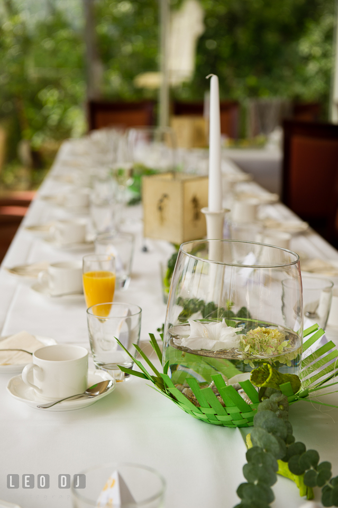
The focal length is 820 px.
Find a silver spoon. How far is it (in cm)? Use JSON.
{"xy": [86, 393], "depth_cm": 114.1}
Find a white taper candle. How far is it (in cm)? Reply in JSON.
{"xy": [214, 148], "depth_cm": 133.1}
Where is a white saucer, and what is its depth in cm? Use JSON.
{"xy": [64, 406], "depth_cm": 111.2}
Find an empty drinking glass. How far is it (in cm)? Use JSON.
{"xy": [112, 330], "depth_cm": 122.1}
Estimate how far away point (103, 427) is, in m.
1.094
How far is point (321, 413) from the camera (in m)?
1.127
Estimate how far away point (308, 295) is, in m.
1.392
